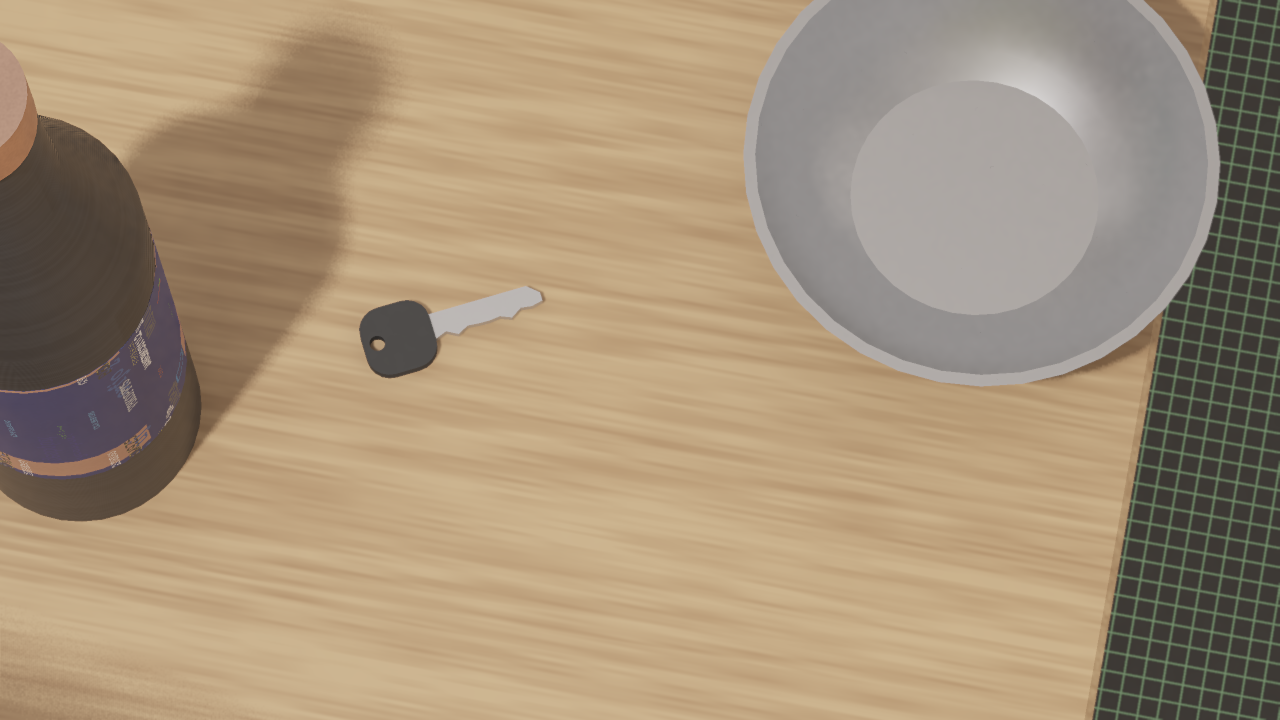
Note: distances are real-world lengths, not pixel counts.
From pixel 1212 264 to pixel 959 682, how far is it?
3.115 feet

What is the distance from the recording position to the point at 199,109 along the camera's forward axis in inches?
49.66

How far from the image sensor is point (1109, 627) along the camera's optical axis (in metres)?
2.092

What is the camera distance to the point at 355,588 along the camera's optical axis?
1.223 metres

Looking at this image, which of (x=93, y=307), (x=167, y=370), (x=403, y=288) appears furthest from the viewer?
(x=403, y=288)

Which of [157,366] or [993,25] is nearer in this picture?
[157,366]

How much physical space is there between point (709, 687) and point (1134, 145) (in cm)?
17.8

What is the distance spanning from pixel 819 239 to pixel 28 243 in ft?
0.815

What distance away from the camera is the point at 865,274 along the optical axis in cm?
124.0

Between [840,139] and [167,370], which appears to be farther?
[840,139]

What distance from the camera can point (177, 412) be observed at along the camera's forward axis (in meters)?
1.201

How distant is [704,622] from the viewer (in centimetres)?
122.0

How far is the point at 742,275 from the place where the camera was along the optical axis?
4.091ft

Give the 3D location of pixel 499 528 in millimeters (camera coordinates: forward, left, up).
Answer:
(1228, 36, -43)

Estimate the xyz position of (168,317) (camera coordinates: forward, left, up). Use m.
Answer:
(1.157, 0.113, 0.010)

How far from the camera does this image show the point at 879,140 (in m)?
1.253

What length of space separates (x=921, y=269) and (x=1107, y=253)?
0.048 meters
